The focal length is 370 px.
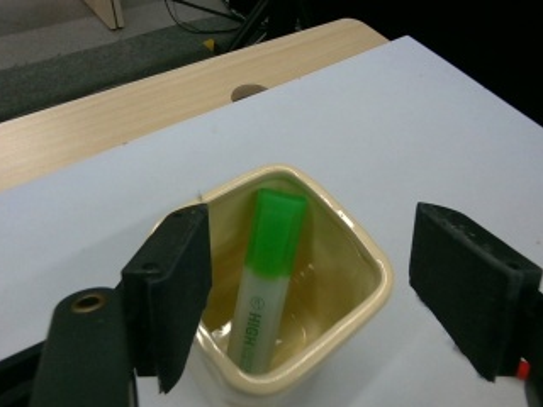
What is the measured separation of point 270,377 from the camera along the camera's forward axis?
4.87 inches

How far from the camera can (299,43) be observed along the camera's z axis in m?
0.49

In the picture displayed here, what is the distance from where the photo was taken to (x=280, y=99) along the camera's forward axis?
1.258ft

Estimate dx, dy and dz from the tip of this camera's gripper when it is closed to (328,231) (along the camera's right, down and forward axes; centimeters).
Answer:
(1.4, 0.6, 6.1)

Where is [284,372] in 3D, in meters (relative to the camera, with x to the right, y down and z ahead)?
(0.004, 0.057, 0.125)

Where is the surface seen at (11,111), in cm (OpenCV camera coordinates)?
(-84.1, -29.9, 120.4)

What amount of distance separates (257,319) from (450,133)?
0.31m

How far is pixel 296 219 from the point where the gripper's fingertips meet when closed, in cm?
5.9

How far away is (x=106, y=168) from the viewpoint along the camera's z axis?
0.993ft

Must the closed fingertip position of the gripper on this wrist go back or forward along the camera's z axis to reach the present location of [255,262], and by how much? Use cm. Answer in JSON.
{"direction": "forward", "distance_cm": 6.5}

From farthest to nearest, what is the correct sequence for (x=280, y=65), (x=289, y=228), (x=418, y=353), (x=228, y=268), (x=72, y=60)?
(x=72, y=60) > (x=280, y=65) > (x=418, y=353) > (x=228, y=268) > (x=289, y=228)

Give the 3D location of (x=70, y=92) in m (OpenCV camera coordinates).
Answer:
(-0.697, -0.386, 1.290)

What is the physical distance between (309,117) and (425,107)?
0.14 metres

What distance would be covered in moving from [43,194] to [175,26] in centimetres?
154.9

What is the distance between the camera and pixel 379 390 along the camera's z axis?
9.03 inches

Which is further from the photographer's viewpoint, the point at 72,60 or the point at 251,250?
the point at 72,60

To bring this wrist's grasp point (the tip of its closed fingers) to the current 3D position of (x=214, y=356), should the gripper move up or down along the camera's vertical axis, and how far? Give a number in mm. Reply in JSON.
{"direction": "down", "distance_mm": 44}

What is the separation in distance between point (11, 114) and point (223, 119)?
1.17m

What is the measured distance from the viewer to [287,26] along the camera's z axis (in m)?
1.36

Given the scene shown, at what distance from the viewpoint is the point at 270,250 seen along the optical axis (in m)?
0.17

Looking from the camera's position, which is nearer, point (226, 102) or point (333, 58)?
point (226, 102)

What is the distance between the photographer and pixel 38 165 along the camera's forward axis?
32.0 cm

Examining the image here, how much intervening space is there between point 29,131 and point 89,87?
111.4cm

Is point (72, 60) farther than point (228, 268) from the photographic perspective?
Yes

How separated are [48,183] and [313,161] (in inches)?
8.55

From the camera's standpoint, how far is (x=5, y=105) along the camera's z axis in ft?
3.98

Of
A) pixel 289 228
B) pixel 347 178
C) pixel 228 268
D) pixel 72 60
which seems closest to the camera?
pixel 289 228
